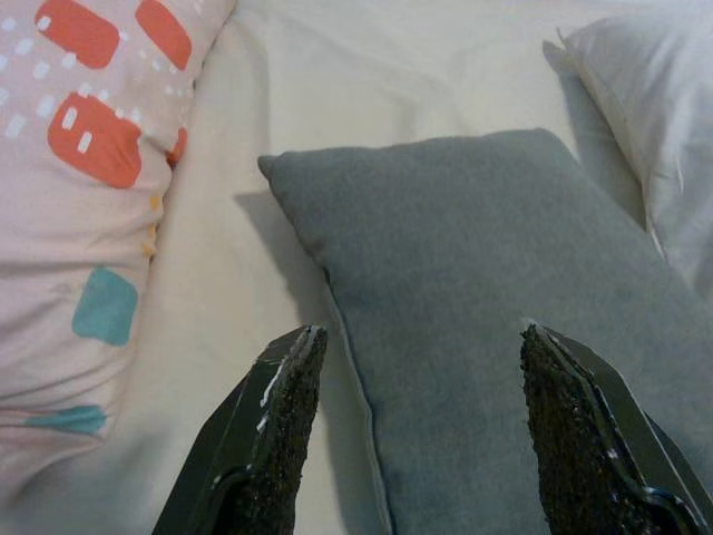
Taking depth into account, the point at (x=472, y=237) and the point at (x=510, y=181) are 6.2 centimeters apart.
The estimated depth of the point at (x=230, y=415) from the camera is 7.8 centimeters.
Measured in 3D, the distance from the point at (x=15, y=223) to the point at (x=230, y=415) is 26.7 centimeters.
Measured from the camera, the point at (x=165, y=234) is 38.9 centimeters away.
